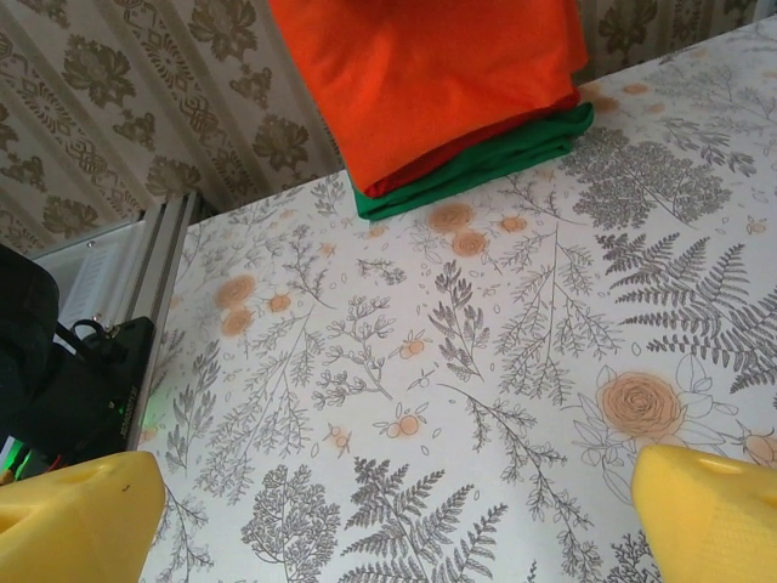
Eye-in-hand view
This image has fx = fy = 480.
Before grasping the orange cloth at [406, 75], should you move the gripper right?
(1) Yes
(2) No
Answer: 1
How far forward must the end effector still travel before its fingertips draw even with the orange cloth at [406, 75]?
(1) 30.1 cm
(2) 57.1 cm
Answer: 1
